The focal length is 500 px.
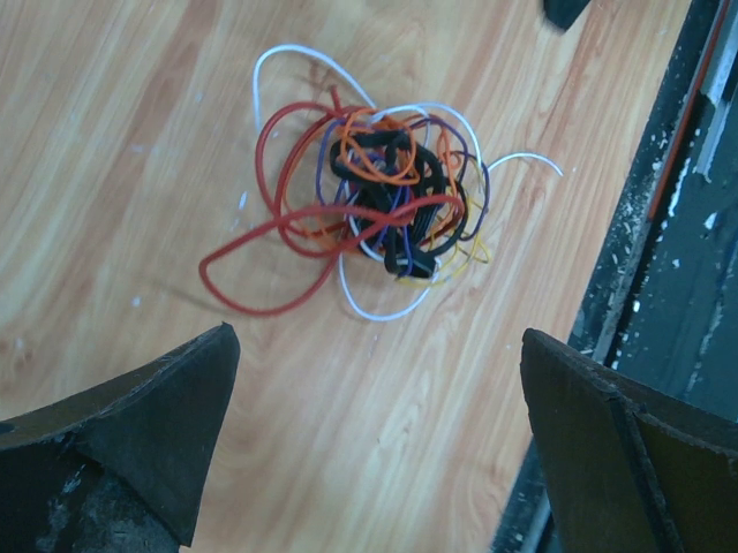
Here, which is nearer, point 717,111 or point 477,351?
point 477,351

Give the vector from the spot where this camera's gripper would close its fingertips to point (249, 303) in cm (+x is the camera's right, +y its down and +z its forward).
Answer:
(-6.3, -0.5, 10.5)

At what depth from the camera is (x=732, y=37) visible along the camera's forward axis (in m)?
0.34

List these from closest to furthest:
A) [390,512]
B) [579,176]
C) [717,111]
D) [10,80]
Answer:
[10,80]
[390,512]
[579,176]
[717,111]

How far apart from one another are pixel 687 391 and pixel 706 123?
0.19 meters

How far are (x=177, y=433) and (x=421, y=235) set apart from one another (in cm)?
16.1

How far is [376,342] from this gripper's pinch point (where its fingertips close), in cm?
12.6

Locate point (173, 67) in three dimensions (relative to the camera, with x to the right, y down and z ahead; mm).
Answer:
(-94, -101, 243)

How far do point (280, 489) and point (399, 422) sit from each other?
0.07m

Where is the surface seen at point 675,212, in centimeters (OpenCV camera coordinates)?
(20.8, -4.4, 33.2)

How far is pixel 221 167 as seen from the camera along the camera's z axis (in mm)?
250

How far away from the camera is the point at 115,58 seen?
23.6 centimetres

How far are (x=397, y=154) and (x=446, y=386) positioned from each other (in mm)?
135

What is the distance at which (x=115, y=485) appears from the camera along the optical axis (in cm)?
8.1

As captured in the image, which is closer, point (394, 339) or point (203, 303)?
point (203, 303)

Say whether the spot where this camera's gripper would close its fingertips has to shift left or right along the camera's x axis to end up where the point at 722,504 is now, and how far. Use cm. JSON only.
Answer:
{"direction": "right", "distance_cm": 4.2}

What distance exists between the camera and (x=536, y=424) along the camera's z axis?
0.431ft

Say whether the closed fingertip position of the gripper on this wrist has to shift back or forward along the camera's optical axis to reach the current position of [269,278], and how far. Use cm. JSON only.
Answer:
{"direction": "forward", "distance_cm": 10.8}

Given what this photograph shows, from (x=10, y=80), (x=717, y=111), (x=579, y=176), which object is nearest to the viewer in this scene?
(x=10, y=80)

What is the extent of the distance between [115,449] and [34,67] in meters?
0.22

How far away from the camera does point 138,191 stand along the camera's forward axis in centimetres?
23.9

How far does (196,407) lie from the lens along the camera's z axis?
0.382 feet

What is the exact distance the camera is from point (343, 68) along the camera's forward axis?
266 mm

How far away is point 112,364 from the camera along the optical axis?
0.777 ft

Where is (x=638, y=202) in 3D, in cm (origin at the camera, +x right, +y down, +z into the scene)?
(17.9, -4.9, 32.6)

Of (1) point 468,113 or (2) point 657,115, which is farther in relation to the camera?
(2) point 657,115

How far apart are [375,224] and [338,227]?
0.105 ft
